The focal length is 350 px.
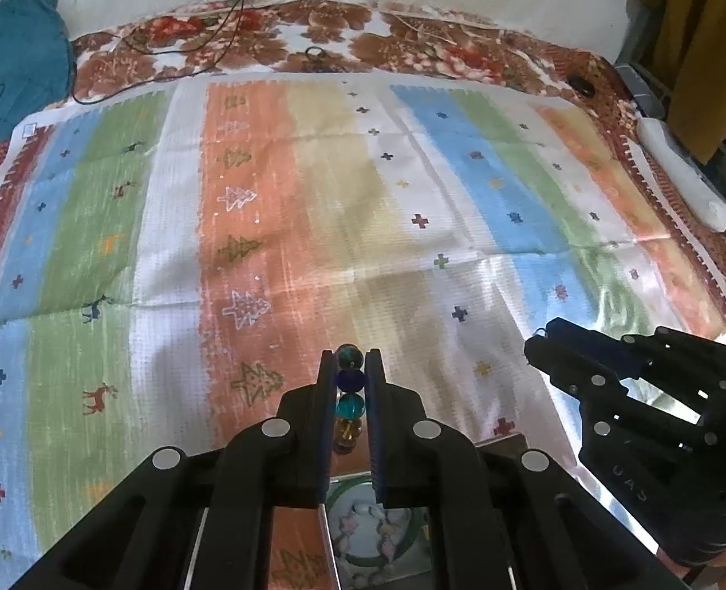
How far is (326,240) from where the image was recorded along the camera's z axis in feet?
1.10

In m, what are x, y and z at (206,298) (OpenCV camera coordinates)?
(-0.135, 0.004, 0.282)

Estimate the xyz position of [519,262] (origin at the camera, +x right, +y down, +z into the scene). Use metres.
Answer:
(0.174, -0.034, 0.362)

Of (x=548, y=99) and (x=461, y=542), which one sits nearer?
(x=461, y=542)

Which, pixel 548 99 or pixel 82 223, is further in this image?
pixel 548 99

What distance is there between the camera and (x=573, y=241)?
1.339 ft

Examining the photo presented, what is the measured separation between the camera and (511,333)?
315 mm

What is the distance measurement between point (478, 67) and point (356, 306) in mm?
681

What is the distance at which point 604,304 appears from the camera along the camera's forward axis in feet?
1.19

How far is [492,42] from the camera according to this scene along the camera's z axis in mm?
682

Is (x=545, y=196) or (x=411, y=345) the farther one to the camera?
(x=545, y=196)

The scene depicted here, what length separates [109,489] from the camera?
180 mm

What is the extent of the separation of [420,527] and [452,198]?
344mm

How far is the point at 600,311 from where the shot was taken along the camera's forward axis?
0.36 metres

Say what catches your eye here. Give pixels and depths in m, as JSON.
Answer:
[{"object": "tray", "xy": [384, 575], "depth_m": 0.193}]

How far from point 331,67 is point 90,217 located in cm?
48.3

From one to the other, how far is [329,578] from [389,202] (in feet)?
1.17

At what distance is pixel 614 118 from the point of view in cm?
70.0
